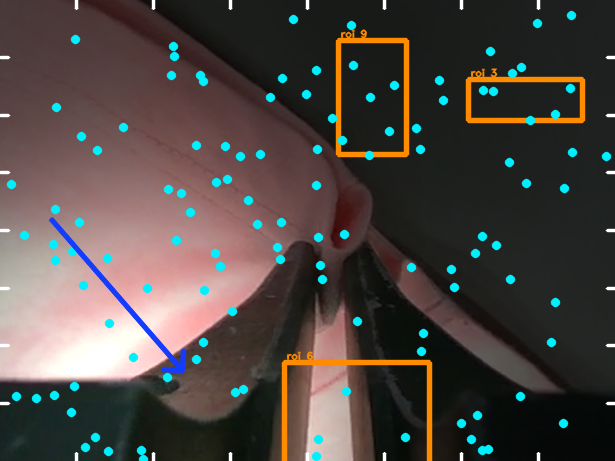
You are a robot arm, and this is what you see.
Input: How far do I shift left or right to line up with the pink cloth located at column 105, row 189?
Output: left by 0.052 m
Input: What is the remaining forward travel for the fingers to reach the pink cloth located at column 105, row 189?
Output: 0.015 m
